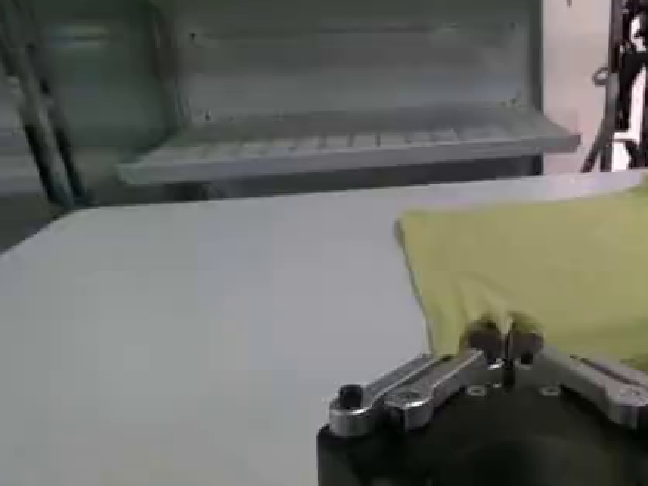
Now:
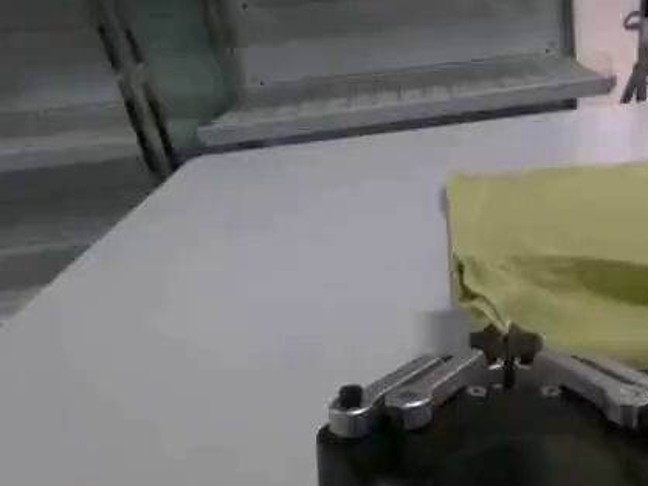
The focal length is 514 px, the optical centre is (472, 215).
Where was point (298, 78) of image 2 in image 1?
[248, 114]
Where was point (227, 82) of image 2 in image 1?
[166, 115]
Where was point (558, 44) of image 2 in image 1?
[525, 96]
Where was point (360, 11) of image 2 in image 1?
[319, 49]
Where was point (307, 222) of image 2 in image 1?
[168, 314]
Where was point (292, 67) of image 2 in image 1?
[241, 102]
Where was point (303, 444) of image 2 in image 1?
out of view
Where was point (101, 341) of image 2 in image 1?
out of view
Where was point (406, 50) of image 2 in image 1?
[366, 92]
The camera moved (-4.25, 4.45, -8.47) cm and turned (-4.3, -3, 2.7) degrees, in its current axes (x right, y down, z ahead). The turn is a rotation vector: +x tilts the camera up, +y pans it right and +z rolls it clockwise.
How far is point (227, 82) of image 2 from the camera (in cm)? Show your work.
Match in image 1: (166, 115)
Lens distortion: small
Corrected for the turn = (166, 115) rotated by (4.3, 3, -2.7) degrees = (192, 92)
Shift in x = 192 − 227 = -35 px
Pixels from centre = 192 − 472 = -280 px
Depth = (focal length × move right − pixels from centre × move ahead) ÷ shift = (514 × (-4.25) − (-280) × (-8.47)) ÷ (-35) = (-2184.5 − 2371.6) ÷ (-35) = -4556.1 ÷ (-35) = 130.2 cm
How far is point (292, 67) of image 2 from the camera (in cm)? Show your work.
Match in image 1: (241, 102)
Lens distortion: small
Corrected for the turn = (241, 102) rotated by (4.3, 3, -2.7) degrees = (263, 74)
Shift in x = 263 − 292 = -29 px
Pixels from centre = 263 − 472 = -209 px
Depth = (focal length × move right − pixels from centre × move ahead) ÷ shift = (514 × (-4.25) − (-209) × (-8.47)) ÷ (-29) = (-2184.5 − 1770.23) ÷ (-29) = -3954.73 ÷ (-29) = 136.4 cm
